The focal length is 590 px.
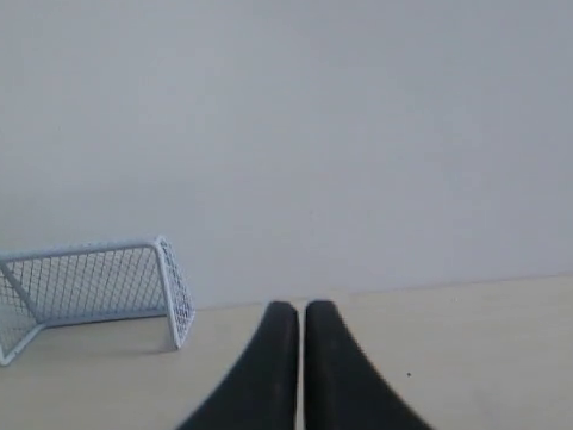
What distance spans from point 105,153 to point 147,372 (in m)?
0.239

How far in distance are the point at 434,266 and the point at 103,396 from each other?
37.9 centimetres

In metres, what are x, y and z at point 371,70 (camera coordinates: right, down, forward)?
(0.089, -0.151, 0.607)

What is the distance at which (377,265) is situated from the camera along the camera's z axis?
68.8 centimetres

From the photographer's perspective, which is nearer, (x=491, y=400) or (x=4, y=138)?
(x=491, y=400)

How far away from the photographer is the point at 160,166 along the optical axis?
0.659 metres

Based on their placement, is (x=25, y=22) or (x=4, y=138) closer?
(x=25, y=22)

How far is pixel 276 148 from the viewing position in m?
0.643

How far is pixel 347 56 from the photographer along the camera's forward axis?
1.979ft

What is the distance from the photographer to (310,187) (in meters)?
0.658

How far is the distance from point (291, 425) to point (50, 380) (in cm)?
60.8

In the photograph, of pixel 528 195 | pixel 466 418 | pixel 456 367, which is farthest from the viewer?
pixel 528 195

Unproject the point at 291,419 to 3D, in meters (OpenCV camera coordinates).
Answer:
(0.001, 0.027, 0.078)

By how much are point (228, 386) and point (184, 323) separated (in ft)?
1.971

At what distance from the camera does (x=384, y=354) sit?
0.577m

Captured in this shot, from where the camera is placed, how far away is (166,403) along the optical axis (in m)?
0.553

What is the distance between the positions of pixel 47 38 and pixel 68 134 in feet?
0.333

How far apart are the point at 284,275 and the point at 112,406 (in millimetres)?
234

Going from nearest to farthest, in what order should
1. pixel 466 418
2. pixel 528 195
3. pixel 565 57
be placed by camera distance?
pixel 466 418 → pixel 565 57 → pixel 528 195

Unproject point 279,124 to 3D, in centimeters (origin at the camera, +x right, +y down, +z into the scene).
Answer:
(-0.8, -9.9, 63.4)

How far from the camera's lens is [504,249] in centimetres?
67.1

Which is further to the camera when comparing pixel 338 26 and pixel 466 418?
pixel 338 26

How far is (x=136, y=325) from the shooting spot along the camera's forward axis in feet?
2.319
